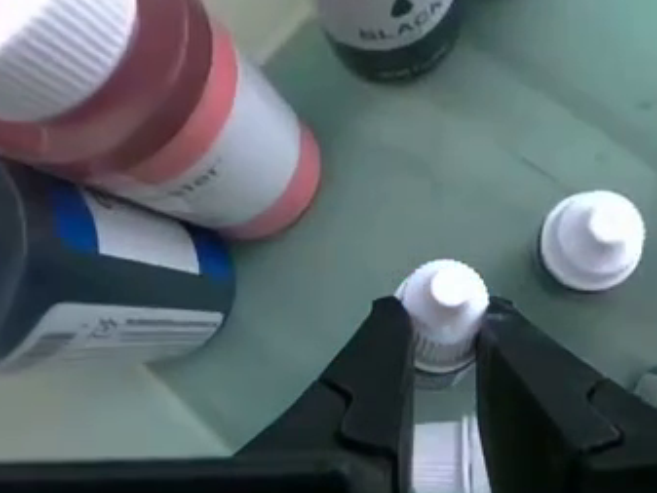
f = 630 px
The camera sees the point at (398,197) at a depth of 15.2 centimeters.
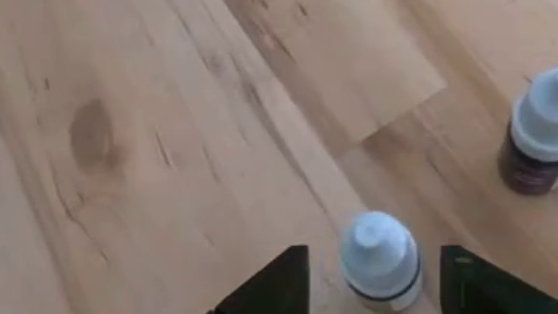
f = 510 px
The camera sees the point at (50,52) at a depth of 21.0 centimeters.
